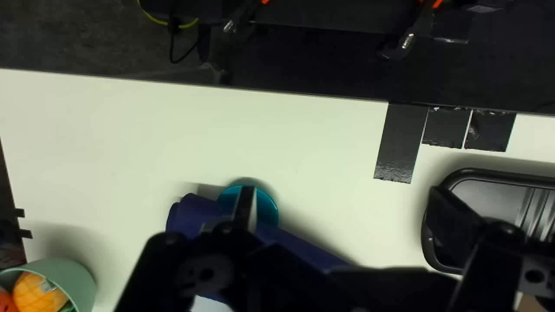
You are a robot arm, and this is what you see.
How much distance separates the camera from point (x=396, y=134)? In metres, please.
Around 0.426 m.
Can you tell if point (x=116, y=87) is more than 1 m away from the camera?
No
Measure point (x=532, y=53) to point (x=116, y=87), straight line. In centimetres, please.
roughly 119.2 cm
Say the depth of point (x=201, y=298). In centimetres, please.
Estimated at 56.2 cm.
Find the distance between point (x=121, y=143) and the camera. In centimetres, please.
Looks like 50.8 cm.
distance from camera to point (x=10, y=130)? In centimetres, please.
Point (x=10, y=130) sits about 53.6 cm away.
